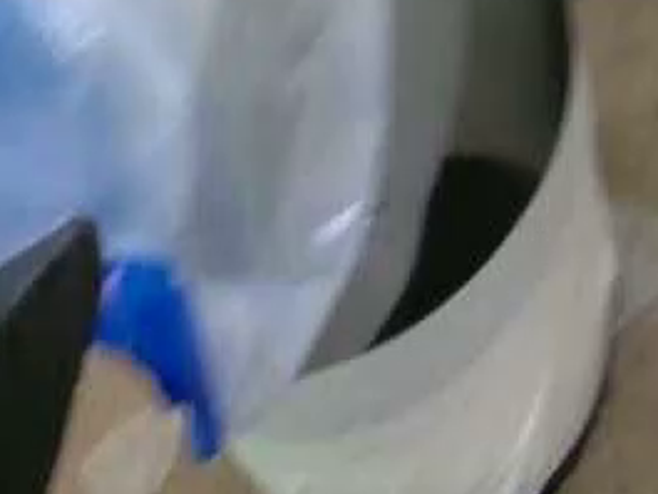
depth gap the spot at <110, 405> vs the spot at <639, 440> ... 6 inches.
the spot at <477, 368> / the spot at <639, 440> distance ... 5 inches.
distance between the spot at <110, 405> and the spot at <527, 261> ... 14 inches.
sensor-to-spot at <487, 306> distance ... 13 inches.
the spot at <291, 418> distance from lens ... 14 inches.
